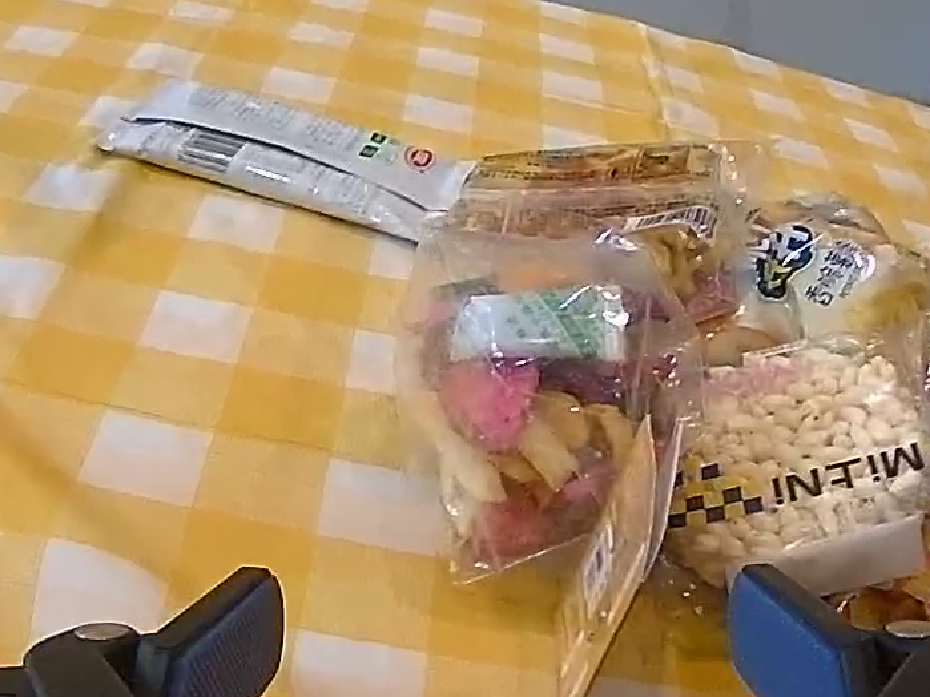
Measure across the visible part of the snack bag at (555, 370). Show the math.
Actual span ~ 7.2 cm
Edge pixels: (405, 424), (685, 324)
Span in the image = sqrt((685 - 405)**2 + (424 - 324)**2) = 297 px
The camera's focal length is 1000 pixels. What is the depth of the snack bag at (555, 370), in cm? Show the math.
Depth = focal length * actual span / span in the image = 1000 * 7.2 / 297 = 24.2 cm
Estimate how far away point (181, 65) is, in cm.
40.5
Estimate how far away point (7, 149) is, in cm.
32.9
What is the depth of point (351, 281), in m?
0.32
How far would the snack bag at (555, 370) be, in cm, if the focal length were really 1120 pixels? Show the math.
Depth = focal length * actual span / span in the image = 1120 * 7.2 / 297 = 27.2 cm
